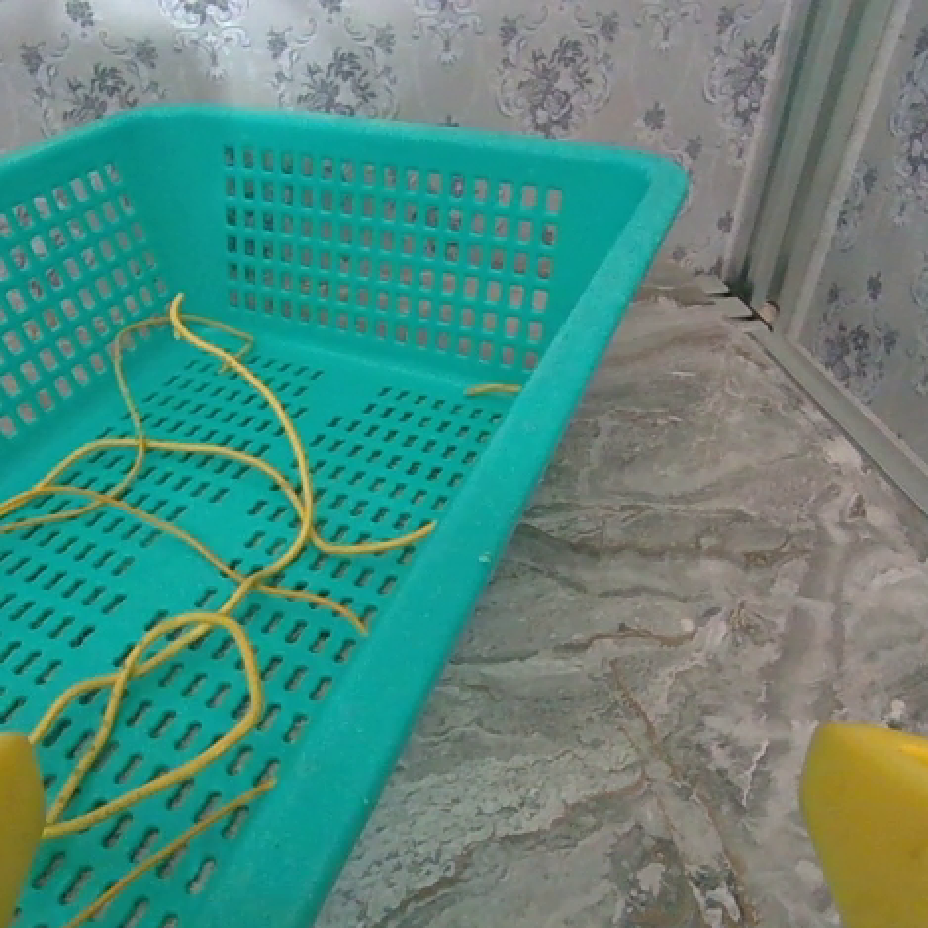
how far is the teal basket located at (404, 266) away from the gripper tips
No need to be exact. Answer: 11 in
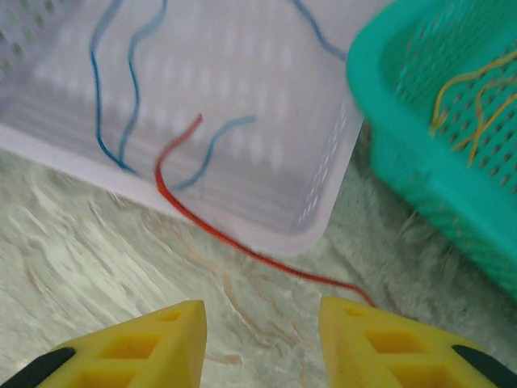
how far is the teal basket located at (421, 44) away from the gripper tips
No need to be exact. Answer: 6 in
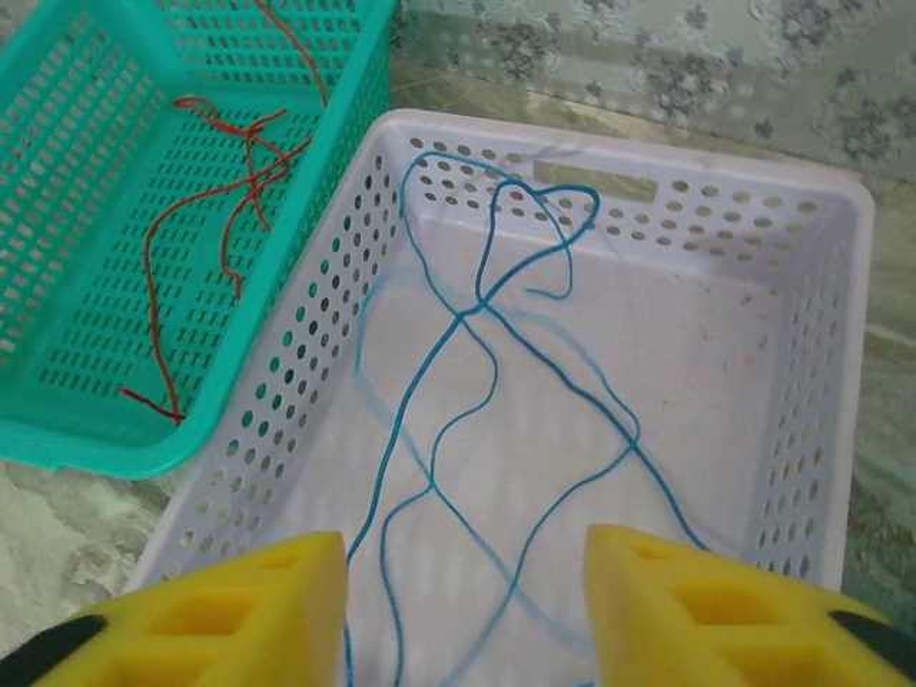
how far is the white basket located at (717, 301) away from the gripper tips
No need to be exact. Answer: 11 in
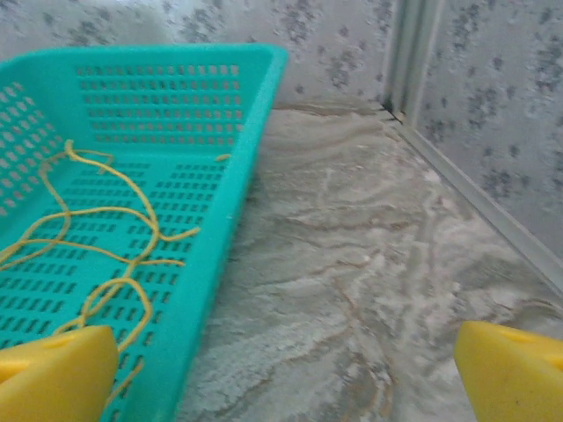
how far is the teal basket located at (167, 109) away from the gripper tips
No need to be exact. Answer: 11 in
